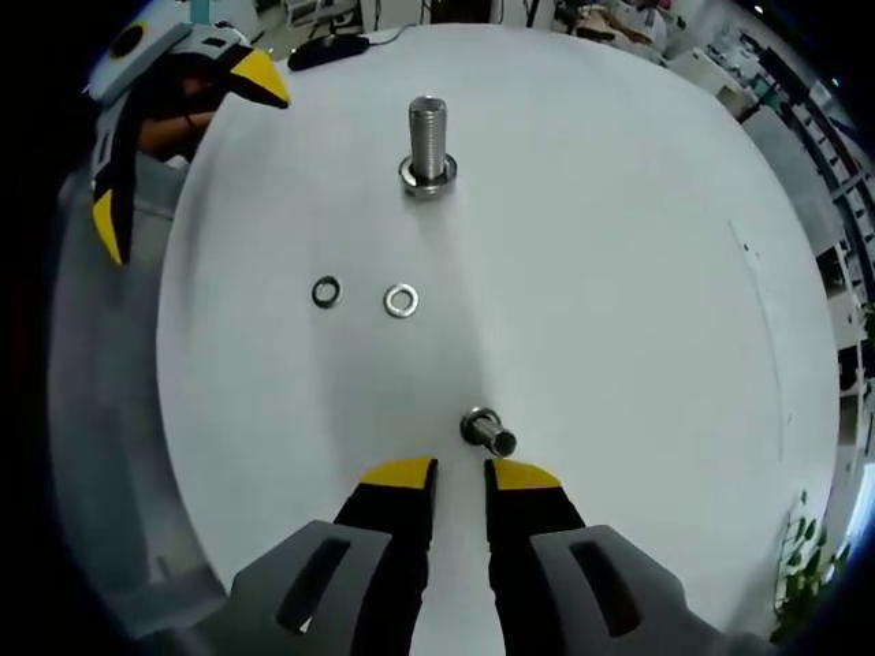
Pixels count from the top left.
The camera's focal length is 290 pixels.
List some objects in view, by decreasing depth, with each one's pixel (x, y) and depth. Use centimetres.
1. silver metal washer: [331, 282], 15.7 cm
2. silver metal washer: [393, 291], 15.7 cm
3. silver metal washer: [417, 187], 15.6 cm
4. silver metal bolt: [428, 171], 14.9 cm
5. silver metal bolt: [479, 427], 12.9 cm

